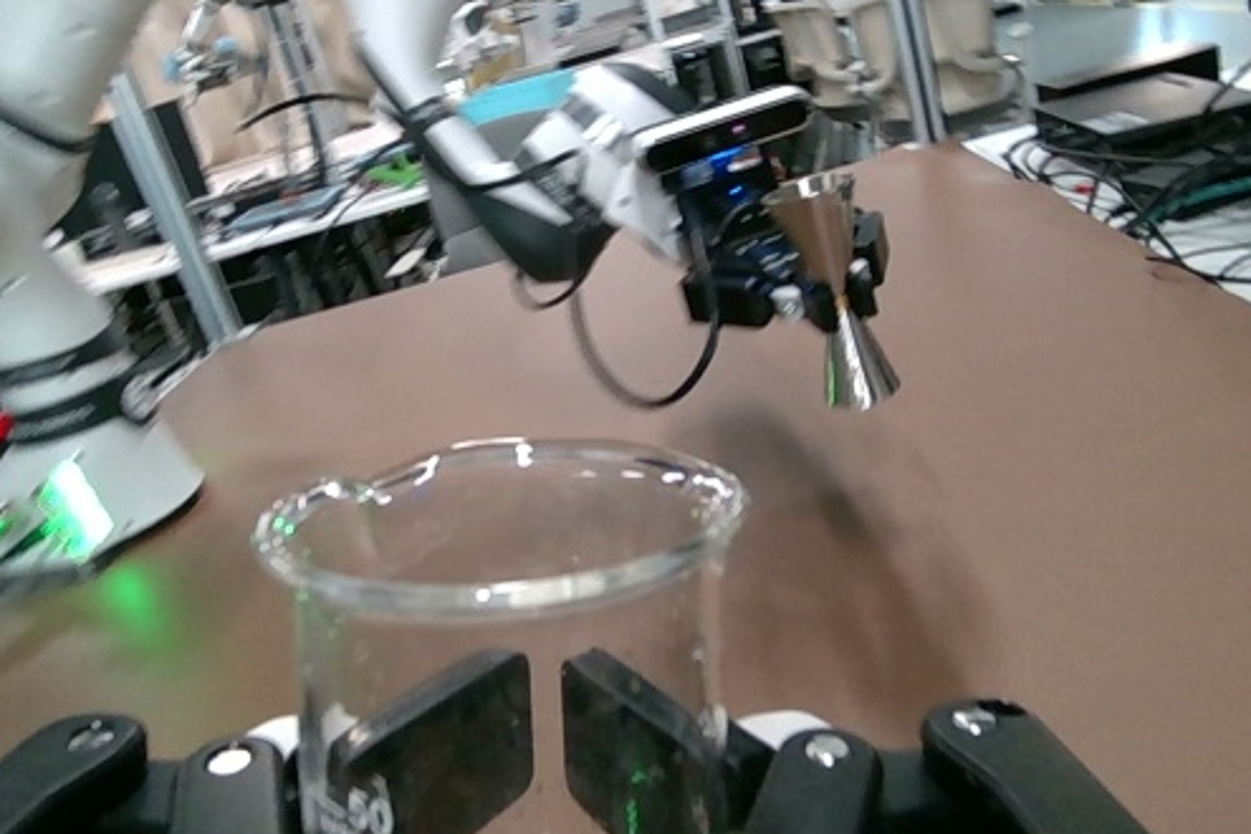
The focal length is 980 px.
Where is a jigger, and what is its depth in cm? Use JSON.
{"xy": [809, 208], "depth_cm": 53.4}
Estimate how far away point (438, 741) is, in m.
0.096
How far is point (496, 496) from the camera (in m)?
0.135
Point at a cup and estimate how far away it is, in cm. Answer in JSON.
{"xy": [514, 713], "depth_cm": 9.7}
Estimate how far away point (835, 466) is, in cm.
69.7
